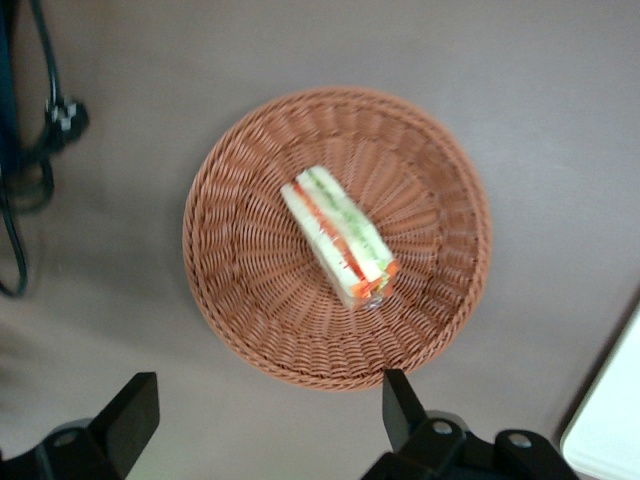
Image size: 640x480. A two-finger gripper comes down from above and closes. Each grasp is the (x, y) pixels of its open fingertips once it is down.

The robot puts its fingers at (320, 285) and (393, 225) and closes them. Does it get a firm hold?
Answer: Yes

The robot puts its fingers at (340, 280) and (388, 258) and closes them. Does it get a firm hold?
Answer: No

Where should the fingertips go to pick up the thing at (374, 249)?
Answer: [[322, 273], [391, 232]]

